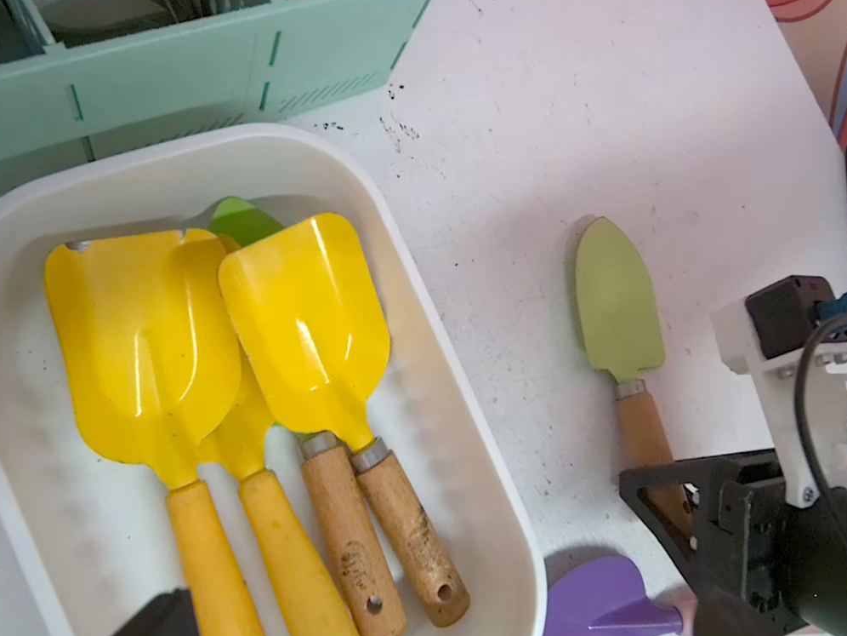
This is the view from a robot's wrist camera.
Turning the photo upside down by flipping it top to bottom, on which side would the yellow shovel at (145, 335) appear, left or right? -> Left.
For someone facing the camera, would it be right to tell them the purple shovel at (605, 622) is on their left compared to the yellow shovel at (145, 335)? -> Yes.
